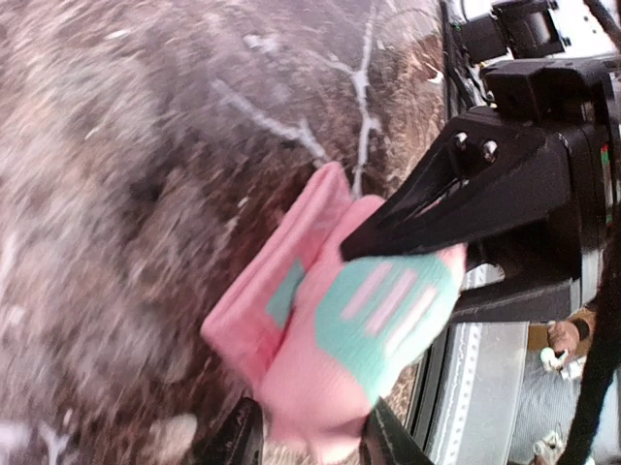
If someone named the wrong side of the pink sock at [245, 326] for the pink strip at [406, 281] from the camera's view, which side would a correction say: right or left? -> Right.
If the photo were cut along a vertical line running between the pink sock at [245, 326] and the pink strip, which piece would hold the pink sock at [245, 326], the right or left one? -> Left.
